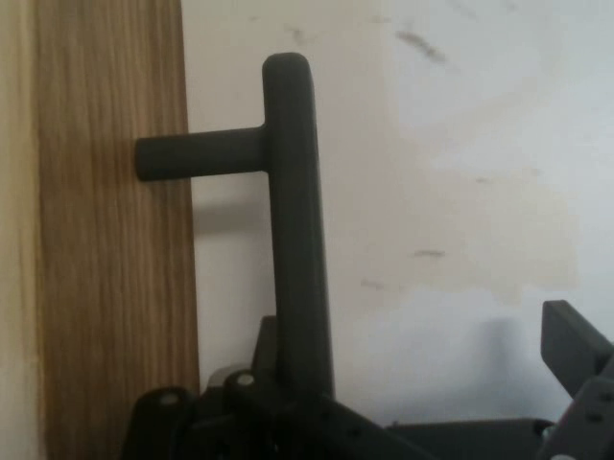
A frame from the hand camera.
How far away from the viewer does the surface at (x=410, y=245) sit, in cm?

23.1 cm

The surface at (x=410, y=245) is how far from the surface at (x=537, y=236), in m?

0.048 m

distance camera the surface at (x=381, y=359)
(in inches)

9.0 in

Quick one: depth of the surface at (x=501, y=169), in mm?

229 mm

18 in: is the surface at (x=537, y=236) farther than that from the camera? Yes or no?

No

